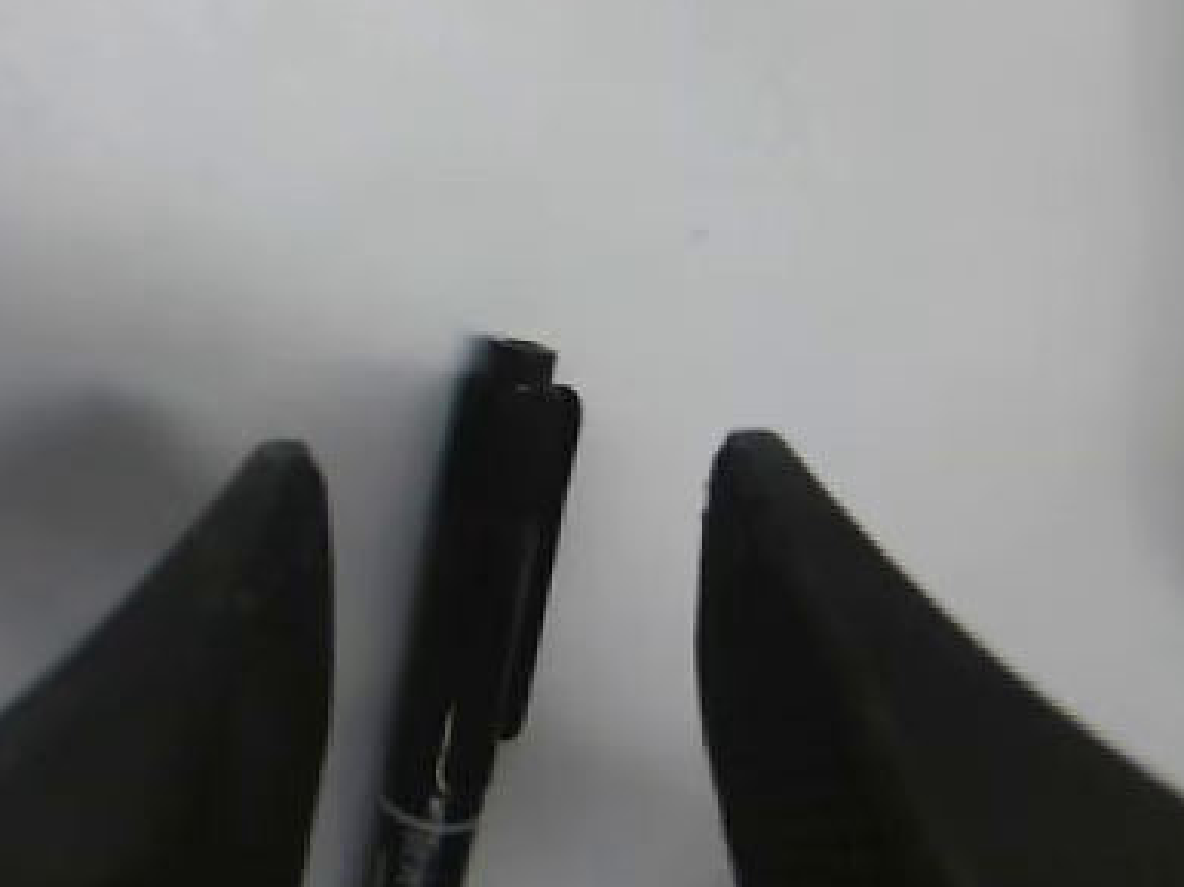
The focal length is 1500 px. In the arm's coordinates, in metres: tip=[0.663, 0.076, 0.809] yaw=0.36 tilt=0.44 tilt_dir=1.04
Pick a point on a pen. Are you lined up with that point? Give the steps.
Pen: at (470, 676)
Spot straight below the gripper: (392, 438)
Gap right in the image ≈ 0.005 m
Gap up in the image ≈ -0.023 m
Image right, in the arm's axes = (cos(yaw), sin(yaw)) = (cos(0.36), sin(0.36)) = (0.936, 0.352)
Image up, in the arm's axes = (-sin(yaw), cos(yaw)) = (-0.352, 0.936)
Move = gap right × image right + gap up × image up = 0.005 × (0.936, 0.352) + (-0.023) × (-0.352, 0.936) = (0.013, -0.020) m
Target = tip + move = (0.663, 0.076) + (0.013, -0.020) = (0.676, 0.056) m
Distance to move = √(0.013² + (-0.020)²) = 0.024 m
Lined up (within 0.02 m)? 0.024 ≥ 0.02, so no
